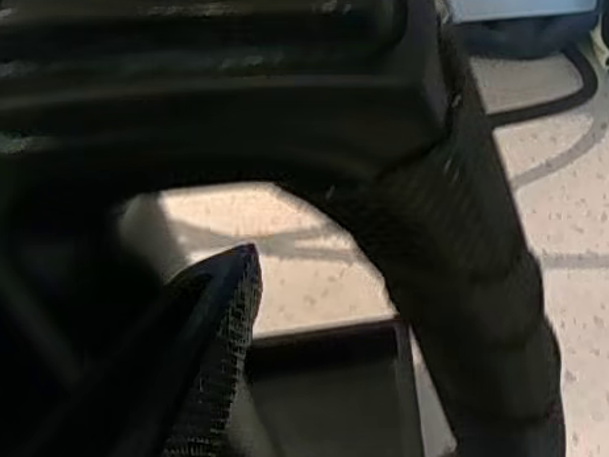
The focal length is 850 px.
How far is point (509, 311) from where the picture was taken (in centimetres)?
11.7

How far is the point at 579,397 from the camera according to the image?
0.896ft

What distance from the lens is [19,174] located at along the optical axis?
9.4 centimetres

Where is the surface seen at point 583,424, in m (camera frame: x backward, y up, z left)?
(-0.265, -0.064, -0.091)

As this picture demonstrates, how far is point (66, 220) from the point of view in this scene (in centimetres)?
10.2

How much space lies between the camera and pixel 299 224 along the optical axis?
0.340m

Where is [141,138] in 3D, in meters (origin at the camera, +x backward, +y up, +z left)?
(-0.093, 0.009, 0.016)

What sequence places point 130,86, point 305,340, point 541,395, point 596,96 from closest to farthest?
point 130,86 → point 541,395 → point 305,340 → point 596,96

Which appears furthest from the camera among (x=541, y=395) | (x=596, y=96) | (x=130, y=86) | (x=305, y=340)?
(x=596, y=96)

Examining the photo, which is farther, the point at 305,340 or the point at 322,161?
the point at 305,340

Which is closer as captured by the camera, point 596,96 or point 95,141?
point 95,141

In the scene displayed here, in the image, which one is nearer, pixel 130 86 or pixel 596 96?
pixel 130 86

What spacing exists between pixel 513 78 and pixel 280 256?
14.6 cm

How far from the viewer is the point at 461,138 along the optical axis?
98 millimetres

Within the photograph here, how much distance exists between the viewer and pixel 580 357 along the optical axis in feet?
0.934

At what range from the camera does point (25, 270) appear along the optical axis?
0.102m

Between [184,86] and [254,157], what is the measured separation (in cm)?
1.0

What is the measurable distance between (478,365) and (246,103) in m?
0.055

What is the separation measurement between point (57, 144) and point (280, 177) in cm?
2.2

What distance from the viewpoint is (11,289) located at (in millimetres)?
102

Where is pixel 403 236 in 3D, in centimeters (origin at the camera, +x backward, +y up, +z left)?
(-10.6, -0.1, -1.2)

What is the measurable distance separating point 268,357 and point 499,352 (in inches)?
6.83

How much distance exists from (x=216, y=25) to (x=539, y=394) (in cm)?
7.6
